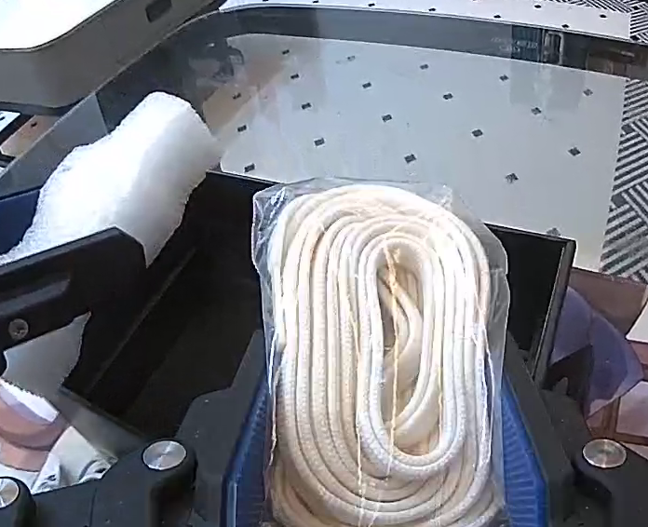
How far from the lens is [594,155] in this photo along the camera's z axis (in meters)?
0.36

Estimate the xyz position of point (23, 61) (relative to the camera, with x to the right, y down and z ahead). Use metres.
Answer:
(-0.591, -0.369, 0.946)

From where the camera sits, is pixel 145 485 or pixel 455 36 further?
pixel 455 36

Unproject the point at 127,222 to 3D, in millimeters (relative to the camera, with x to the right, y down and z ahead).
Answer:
(-51, -10, 142)

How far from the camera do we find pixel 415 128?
0.41m

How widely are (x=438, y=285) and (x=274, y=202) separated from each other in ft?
0.15

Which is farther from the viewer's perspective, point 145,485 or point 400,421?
point 400,421

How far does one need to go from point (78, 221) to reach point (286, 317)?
0.224 ft

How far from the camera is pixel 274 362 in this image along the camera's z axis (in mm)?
111

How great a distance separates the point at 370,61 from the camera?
487mm

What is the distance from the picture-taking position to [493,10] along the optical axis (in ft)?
4.85

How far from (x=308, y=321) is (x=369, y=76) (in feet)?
1.29

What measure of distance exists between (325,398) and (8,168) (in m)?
0.44

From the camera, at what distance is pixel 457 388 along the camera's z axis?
105mm

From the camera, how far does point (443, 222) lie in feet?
0.41

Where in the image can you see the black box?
[540, 297]

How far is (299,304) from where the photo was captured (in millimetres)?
117

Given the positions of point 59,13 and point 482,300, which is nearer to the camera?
point 482,300
